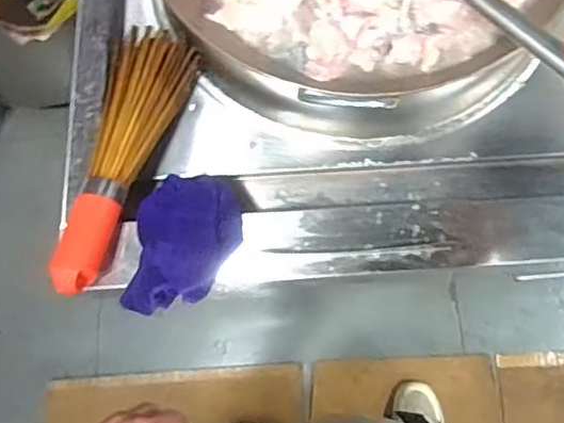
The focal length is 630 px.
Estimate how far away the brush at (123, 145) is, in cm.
69.5
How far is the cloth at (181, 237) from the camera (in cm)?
64.9
